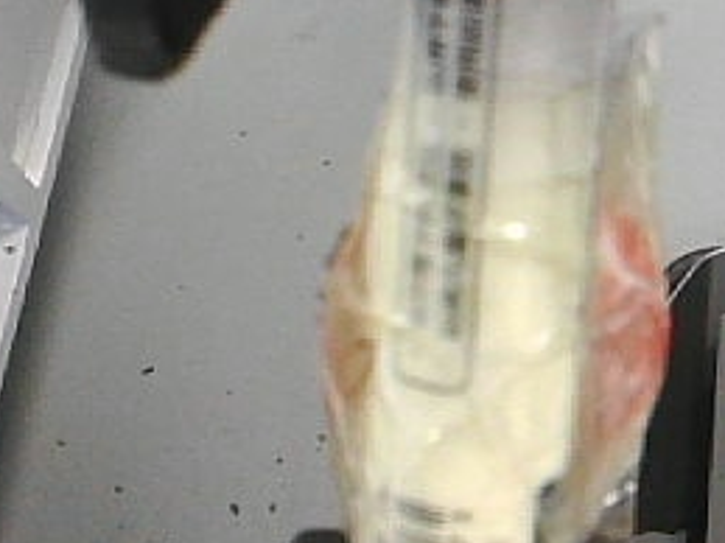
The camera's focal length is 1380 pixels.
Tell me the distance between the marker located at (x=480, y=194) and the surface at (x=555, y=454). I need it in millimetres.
Around 20 millimetres, point to point.
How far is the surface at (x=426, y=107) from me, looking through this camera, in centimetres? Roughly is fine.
About 9 centimetres from the camera.
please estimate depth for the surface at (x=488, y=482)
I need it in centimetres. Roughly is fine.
9 centimetres from the camera.
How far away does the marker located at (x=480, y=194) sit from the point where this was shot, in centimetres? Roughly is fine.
About 9 centimetres.
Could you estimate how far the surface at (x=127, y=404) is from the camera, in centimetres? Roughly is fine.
Depth: 109 centimetres.
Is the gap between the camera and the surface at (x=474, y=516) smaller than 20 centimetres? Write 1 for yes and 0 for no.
1
